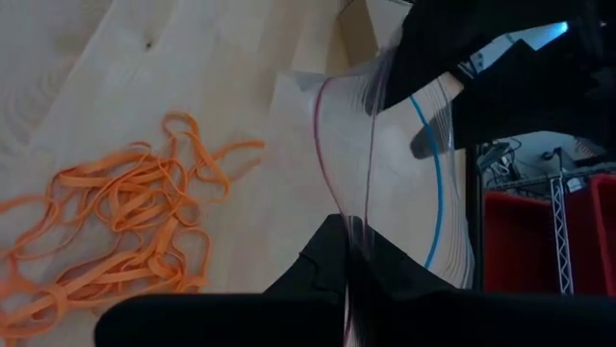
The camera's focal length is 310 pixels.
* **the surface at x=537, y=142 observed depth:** 241.1 centimeters
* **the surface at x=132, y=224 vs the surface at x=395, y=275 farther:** the surface at x=132, y=224
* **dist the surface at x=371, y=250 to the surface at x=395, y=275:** 1.3 centimeters
